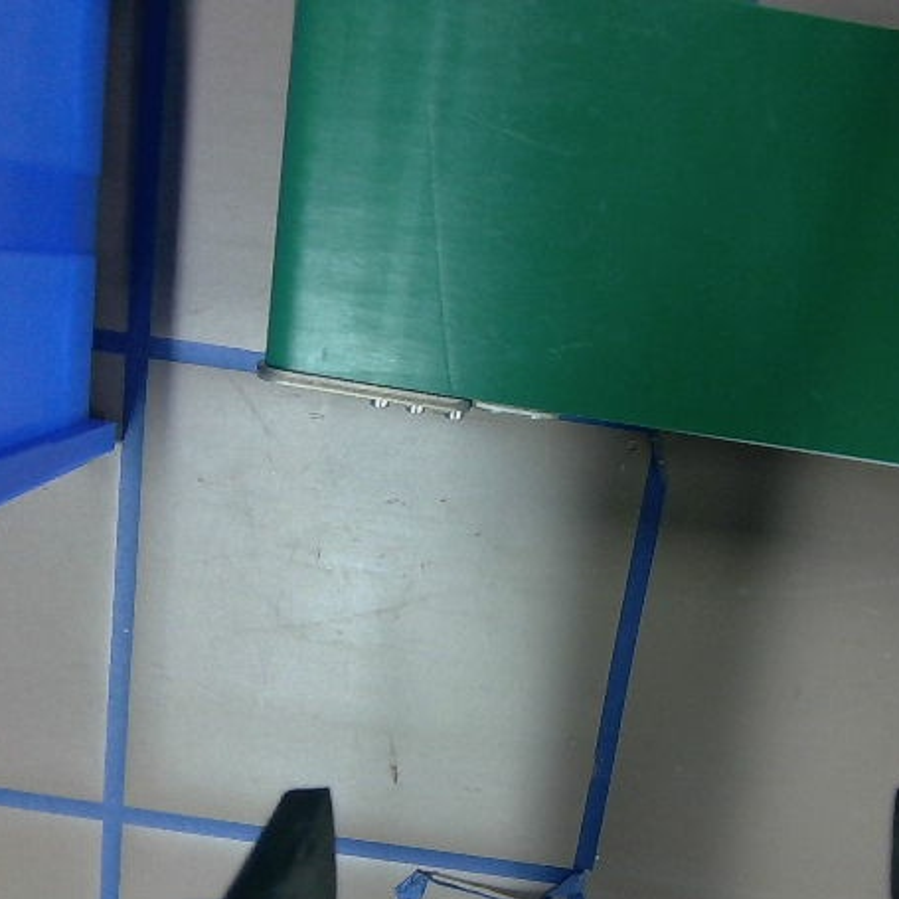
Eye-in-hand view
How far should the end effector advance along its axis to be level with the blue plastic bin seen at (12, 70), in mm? 171
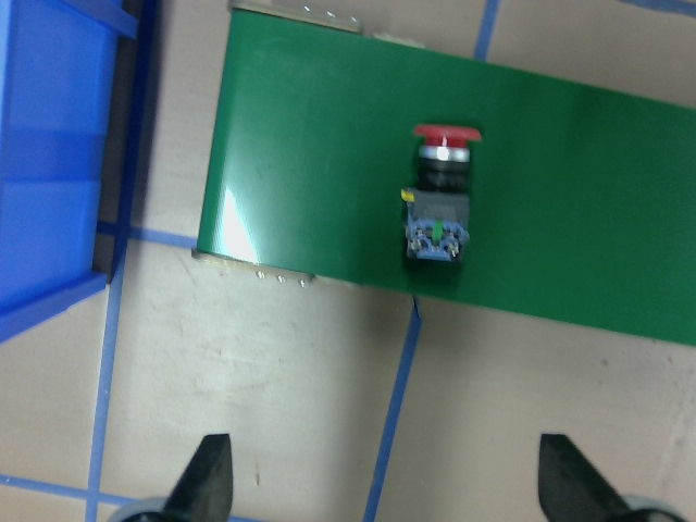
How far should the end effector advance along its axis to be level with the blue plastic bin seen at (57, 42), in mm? 150
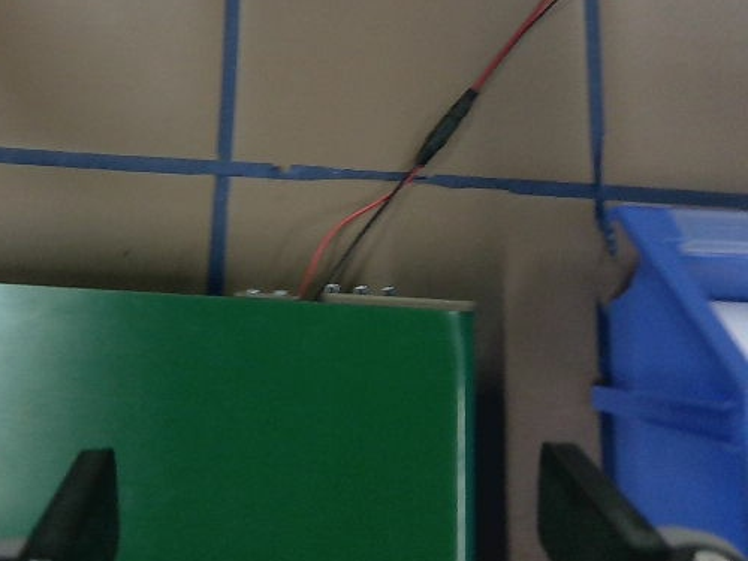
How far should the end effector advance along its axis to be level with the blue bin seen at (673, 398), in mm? 171
